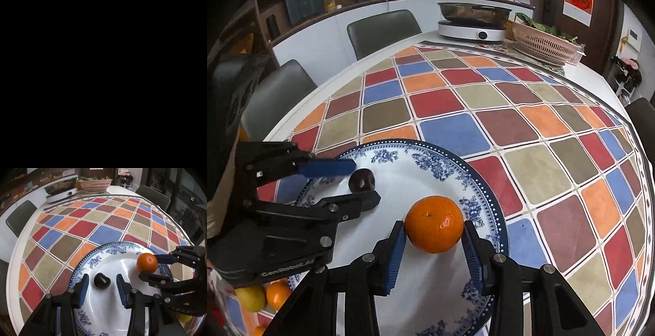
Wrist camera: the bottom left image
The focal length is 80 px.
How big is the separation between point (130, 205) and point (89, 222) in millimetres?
245

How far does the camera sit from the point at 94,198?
0.36 meters

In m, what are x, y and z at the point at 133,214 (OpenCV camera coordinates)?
(0.120, -0.161, 0.266)

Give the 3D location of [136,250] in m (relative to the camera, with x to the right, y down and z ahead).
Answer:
(0.075, -0.012, 0.164)

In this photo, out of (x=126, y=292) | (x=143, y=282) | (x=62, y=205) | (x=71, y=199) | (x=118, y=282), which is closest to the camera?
(x=126, y=292)

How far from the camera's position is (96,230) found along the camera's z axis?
0.21 metres

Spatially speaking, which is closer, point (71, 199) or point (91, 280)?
point (91, 280)

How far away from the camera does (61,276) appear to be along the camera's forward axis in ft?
0.47

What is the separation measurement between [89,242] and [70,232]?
0.07m

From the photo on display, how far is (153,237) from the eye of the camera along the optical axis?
0.20m

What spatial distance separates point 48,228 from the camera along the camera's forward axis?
225 mm

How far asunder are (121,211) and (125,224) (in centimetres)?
9.1

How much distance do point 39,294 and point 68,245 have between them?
13.9 cm

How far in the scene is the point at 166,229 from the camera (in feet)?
0.78

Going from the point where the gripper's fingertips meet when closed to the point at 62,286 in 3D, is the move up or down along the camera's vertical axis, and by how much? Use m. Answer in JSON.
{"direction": "down", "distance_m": 0.024}

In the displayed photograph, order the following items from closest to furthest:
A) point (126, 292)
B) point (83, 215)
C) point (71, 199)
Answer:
point (126, 292), point (83, 215), point (71, 199)

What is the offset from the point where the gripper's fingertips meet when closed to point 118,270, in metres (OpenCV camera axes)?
(0.031, -0.007, 0.017)

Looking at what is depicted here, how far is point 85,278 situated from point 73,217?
23.4 cm

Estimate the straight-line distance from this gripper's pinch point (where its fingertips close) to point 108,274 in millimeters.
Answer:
17

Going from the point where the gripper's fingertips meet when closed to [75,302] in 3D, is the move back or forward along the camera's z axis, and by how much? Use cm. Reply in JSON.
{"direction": "back", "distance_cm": 6.5}

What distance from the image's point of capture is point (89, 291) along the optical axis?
12.6cm

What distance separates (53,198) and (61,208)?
18.4cm

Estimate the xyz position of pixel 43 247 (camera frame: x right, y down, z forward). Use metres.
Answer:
(-0.168, -0.024, 0.182)

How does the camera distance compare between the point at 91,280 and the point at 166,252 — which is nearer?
the point at 91,280

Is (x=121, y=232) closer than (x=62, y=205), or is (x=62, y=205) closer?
(x=121, y=232)

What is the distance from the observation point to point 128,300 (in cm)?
6.7

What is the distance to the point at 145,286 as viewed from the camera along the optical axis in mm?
131
